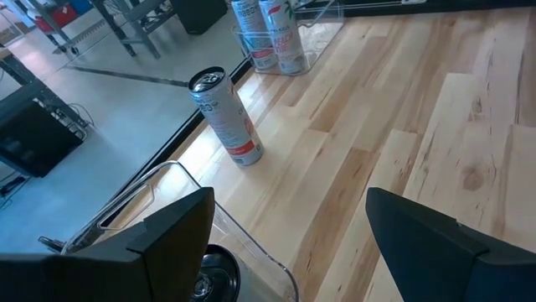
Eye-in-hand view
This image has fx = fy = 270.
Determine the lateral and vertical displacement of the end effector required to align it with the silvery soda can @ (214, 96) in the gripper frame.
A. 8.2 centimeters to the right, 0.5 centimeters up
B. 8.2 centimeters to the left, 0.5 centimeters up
B.
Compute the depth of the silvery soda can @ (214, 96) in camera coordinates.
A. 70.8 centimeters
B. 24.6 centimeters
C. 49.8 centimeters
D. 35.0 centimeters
D.
